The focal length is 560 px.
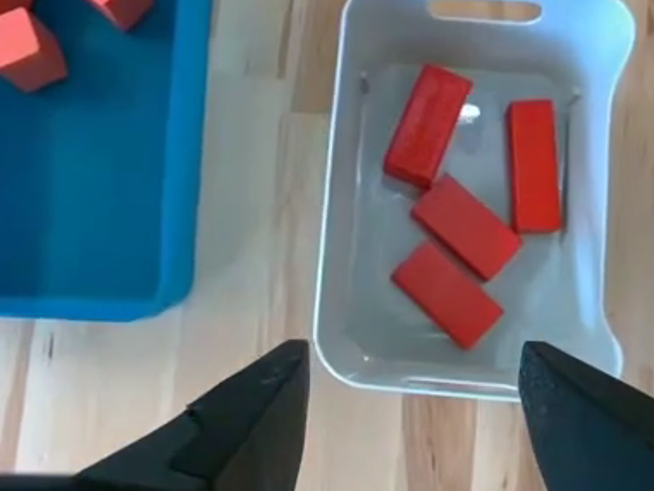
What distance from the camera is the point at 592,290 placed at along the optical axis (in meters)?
0.269

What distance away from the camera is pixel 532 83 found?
0.327 metres

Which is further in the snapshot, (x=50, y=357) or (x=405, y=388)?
(x=50, y=357)

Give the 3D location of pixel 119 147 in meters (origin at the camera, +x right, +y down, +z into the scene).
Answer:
(-0.125, -0.059, 0.352)

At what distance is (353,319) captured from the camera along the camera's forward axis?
1.059 feet

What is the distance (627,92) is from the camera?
0.328m

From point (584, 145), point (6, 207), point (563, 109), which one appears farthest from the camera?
point (6, 207)

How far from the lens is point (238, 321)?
0.331 m

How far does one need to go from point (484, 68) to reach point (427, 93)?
51 millimetres

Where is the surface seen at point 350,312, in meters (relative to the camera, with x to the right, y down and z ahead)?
(0.014, 0.039, 0.324)

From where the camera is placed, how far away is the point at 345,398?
0.319 metres

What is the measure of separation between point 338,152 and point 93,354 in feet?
0.620

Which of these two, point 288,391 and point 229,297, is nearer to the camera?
point 288,391

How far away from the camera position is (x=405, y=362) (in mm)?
317

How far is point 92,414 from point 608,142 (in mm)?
322

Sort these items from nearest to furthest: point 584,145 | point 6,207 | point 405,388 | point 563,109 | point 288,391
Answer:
point 288,391, point 405,388, point 584,145, point 563,109, point 6,207

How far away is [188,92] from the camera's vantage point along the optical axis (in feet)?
1.032

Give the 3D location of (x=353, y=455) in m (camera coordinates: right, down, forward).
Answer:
(0.016, 0.121, 0.314)

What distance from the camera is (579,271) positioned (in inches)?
11.39

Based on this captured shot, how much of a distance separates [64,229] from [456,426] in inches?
10.24

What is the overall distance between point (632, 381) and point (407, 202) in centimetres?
16.8

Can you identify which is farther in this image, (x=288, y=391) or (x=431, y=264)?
(x=431, y=264)

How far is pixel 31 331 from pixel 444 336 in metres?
0.244
